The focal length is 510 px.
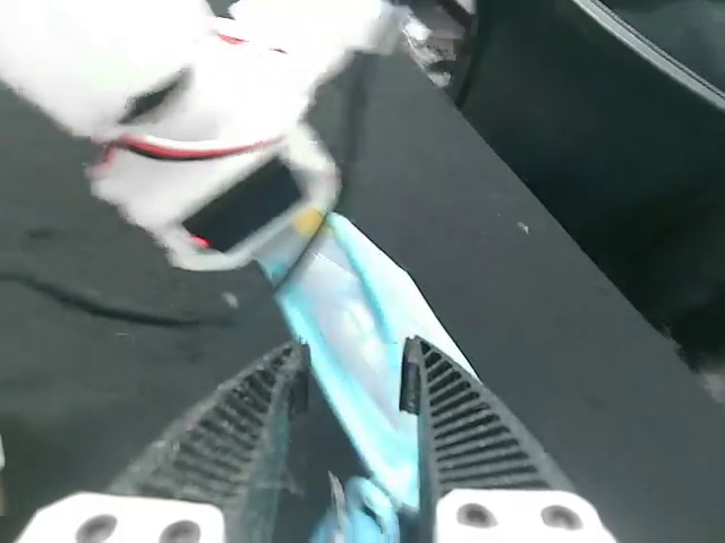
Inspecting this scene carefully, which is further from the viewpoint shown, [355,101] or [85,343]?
[355,101]

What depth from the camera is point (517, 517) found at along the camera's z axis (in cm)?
7.3

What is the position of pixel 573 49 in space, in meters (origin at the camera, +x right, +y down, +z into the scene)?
(0.225, -0.227, 0.534)

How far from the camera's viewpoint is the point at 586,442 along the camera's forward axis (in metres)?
0.368

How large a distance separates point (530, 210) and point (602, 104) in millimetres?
154

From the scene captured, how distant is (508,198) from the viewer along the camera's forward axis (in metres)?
0.502

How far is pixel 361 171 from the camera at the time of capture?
45.3cm

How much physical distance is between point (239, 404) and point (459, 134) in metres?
0.486

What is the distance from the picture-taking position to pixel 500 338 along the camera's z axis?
1.301 feet

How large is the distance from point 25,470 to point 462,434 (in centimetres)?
24.5

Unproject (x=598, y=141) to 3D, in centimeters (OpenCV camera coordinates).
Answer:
(26.9, -14.0, 57.4)

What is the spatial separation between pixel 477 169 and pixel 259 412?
455 mm

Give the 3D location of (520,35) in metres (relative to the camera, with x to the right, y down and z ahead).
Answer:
(0.182, -0.258, 0.572)

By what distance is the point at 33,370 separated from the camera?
27.4 centimetres

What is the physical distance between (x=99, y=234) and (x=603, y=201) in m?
0.537

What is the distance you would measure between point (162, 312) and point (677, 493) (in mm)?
381

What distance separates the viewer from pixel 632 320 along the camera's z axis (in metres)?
0.461

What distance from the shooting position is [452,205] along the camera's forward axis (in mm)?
469

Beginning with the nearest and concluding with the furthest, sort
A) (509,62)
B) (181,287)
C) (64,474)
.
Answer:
(64,474)
(181,287)
(509,62)

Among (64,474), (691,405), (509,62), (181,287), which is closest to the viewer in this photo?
(64,474)

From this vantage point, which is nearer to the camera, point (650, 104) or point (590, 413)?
point (590, 413)

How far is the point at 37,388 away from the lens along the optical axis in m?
0.270

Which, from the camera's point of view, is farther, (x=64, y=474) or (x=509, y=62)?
(x=509, y=62)
